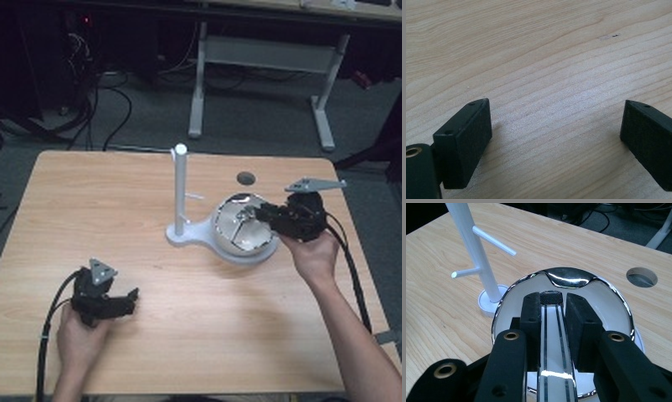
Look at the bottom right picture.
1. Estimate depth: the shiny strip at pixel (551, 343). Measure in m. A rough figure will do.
0.09 m
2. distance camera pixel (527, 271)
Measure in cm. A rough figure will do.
35 cm
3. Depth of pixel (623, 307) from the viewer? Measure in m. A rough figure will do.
0.16 m
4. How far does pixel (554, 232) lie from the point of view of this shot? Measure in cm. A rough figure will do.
42 cm
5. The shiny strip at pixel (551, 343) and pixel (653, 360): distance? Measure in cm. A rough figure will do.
20 cm
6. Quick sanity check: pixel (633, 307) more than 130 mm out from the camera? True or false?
true
